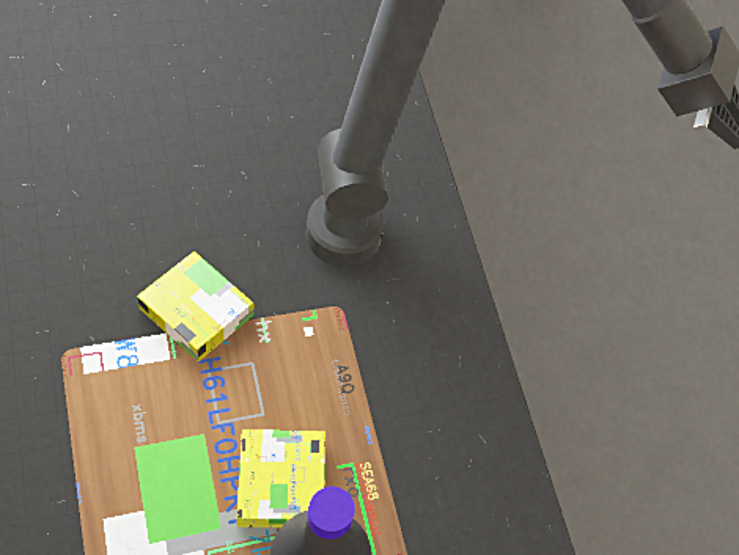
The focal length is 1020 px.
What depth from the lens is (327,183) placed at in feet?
3.295

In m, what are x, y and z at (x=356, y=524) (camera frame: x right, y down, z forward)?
(-0.010, 0.185, 0.764)

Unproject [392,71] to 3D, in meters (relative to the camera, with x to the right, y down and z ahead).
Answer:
(0.020, -0.174, 0.872)

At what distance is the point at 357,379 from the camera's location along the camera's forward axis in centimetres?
104.3

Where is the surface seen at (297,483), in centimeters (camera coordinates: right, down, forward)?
(-6.6, 19.1, 95.4)

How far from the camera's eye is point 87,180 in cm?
113.5

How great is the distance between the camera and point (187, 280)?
3.449 ft

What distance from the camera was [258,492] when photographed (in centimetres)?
94.6

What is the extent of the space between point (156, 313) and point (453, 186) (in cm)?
37.0

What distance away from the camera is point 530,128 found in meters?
2.308

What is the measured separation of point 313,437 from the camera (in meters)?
0.978

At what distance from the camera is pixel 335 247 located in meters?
1.082

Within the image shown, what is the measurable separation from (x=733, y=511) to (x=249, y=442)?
124.6 cm

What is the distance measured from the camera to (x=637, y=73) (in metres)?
2.431
